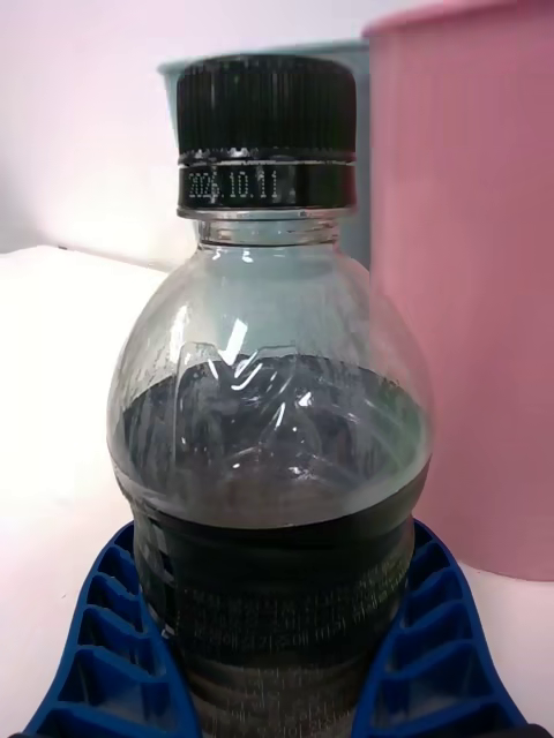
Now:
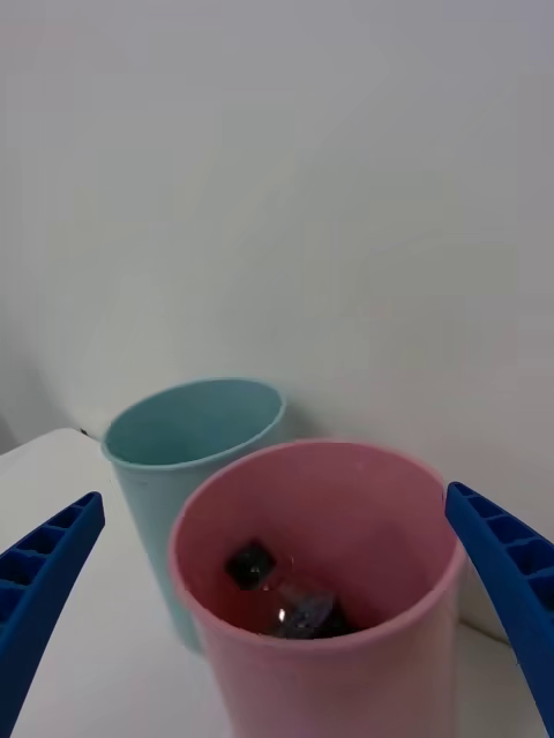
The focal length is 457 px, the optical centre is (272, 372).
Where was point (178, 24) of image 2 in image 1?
out of view
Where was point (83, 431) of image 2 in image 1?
[62, 247]
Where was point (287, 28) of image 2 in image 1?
out of view
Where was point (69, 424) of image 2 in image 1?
[43, 241]
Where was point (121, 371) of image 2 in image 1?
[121, 130]
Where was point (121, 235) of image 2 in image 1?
out of view
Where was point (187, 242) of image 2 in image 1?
out of view
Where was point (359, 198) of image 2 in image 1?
out of view
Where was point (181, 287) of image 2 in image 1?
out of view
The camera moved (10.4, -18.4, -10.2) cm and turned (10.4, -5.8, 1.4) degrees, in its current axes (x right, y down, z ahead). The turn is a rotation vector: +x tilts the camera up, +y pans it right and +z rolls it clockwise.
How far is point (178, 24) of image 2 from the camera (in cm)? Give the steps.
In image 1: out of view, so can't triangulate
Depth by eye ≈ 38.2 cm
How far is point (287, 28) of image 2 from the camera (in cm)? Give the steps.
In image 1: out of view, so can't triangulate
Depth by eye ≈ 32.1 cm
